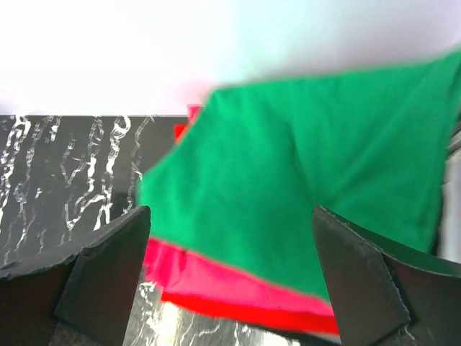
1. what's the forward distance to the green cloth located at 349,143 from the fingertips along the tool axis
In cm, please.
about 6.6 centimetres
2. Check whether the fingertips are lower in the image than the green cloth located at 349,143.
yes
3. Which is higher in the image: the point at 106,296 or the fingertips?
the fingertips
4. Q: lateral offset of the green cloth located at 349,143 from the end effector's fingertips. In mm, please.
right 86 millimetres
